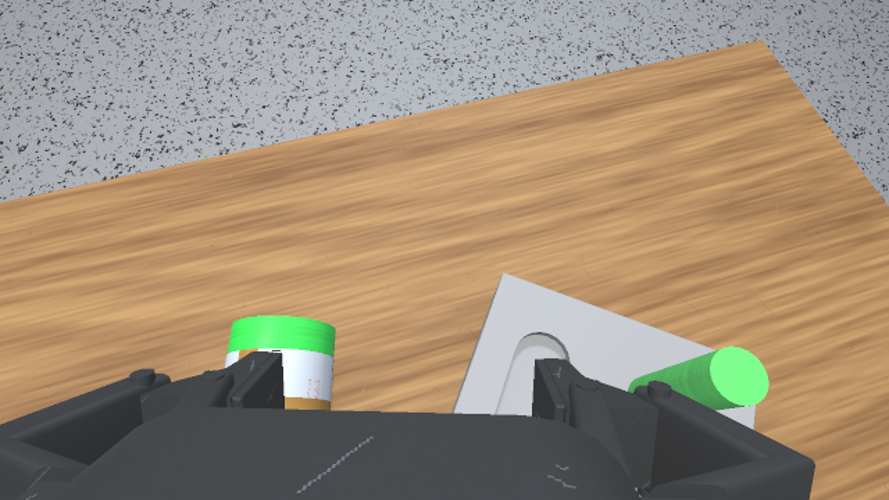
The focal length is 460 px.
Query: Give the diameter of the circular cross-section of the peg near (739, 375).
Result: 1.8 cm
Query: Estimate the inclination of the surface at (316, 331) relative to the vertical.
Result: 38 deg
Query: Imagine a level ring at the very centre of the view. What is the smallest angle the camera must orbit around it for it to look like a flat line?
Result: 66 deg
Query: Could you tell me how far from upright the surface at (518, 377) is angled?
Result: 90 deg
